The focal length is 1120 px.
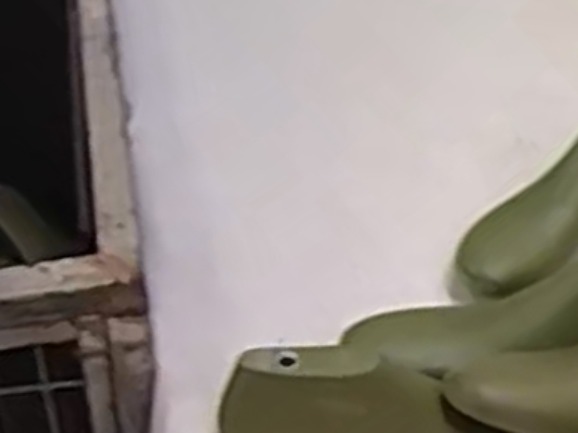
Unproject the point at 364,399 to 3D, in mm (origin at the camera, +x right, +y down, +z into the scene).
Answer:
(50, 122, 743)

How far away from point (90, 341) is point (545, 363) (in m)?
0.324

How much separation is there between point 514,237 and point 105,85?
0.368 meters

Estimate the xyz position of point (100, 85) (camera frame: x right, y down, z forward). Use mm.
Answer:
(-159, -110, 959)

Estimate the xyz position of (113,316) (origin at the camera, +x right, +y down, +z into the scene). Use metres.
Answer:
(-0.123, 0.071, 0.799)

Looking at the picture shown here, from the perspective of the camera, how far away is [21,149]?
1.357 meters

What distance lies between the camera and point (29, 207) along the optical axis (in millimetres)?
1413

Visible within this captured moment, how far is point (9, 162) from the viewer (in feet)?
4.529

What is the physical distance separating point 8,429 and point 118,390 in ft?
0.315

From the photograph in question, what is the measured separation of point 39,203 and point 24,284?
0.662 meters

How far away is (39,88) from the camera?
135.5cm

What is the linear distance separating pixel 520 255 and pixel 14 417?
0.426 m

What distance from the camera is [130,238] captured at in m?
0.814

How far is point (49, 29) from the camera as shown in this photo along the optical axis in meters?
1.289

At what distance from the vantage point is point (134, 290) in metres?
0.795

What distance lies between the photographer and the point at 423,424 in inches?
29.50

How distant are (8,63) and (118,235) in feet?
1.908

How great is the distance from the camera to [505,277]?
925mm
